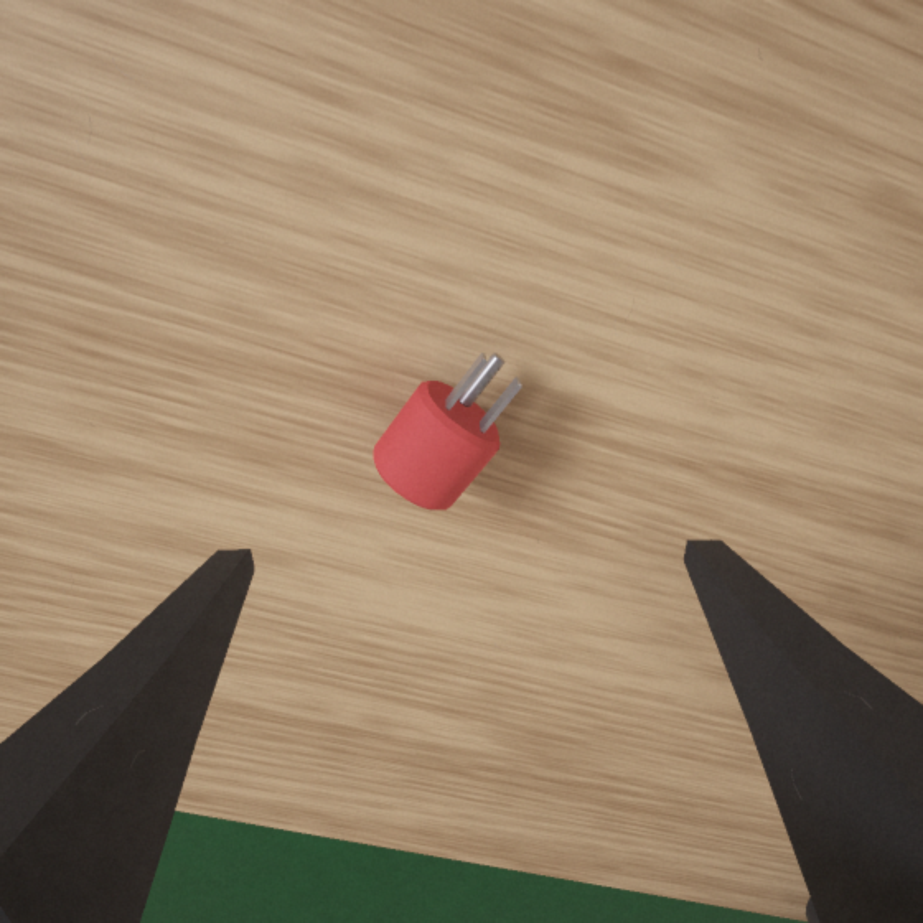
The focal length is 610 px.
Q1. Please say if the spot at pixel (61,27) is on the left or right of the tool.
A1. left

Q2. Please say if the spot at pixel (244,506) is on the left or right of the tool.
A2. left

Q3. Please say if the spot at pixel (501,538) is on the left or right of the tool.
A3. right

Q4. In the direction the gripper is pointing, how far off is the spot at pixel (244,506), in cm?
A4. 9.5

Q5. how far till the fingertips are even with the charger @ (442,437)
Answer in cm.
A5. 6.4

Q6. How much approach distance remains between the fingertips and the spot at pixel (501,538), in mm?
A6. 95

